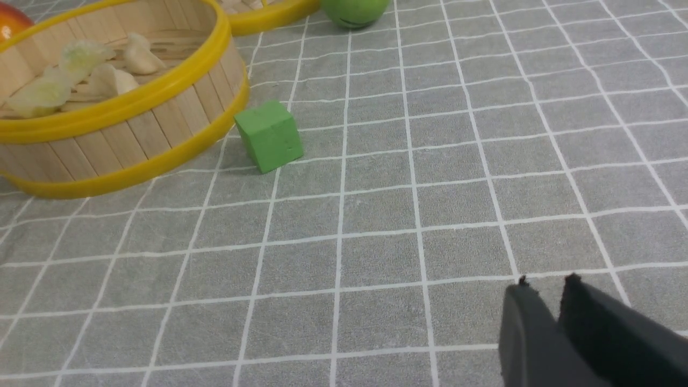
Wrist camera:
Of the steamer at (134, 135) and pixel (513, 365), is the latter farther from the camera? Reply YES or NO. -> NO.
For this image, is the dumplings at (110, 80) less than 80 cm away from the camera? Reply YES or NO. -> YES.
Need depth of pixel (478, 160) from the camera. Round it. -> Approx. 33 cm.
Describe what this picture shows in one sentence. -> A grey tiled surface holds a yellow-rimmed round basket with pale food-like pieces inside, a green block and other partly visible items, with a dark gripper at the lower right.
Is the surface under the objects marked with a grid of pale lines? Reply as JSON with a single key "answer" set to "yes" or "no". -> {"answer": "yes"}
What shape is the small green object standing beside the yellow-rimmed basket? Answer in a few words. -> A cube
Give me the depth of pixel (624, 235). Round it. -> Approx. 27 cm.
